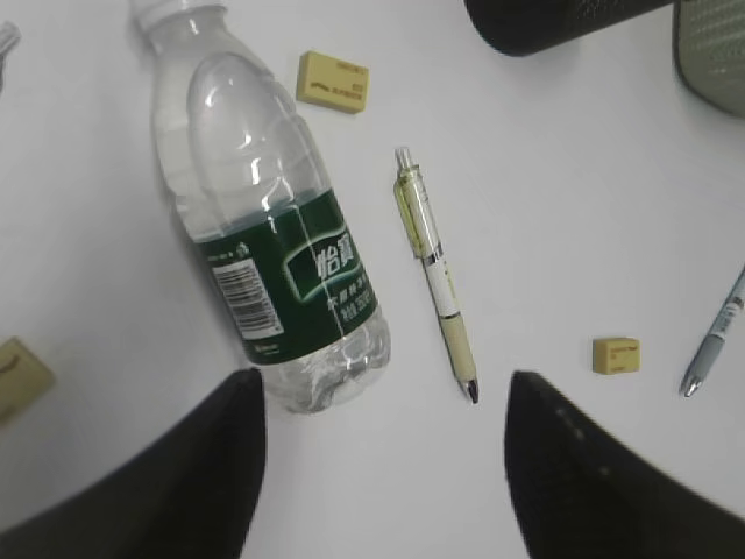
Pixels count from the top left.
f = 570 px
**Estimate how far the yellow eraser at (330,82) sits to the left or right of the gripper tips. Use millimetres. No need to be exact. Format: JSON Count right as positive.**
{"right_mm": -23}

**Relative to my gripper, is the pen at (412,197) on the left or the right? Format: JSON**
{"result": "right"}

